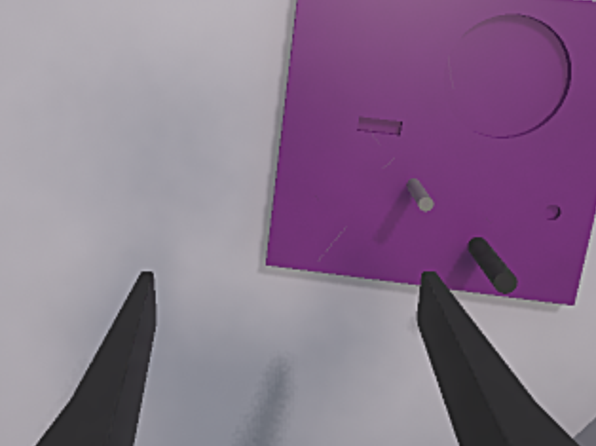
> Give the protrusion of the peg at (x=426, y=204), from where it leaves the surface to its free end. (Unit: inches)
Around 1.1 inches.
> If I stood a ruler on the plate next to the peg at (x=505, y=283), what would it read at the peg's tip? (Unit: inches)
Around 1.5 inches.
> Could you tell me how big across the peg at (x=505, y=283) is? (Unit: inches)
Around 0.3 inches.
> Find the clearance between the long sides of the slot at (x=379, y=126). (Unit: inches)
Around 0.2 inches.
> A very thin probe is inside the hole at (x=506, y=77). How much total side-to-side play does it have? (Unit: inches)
Around 1.8 inches.
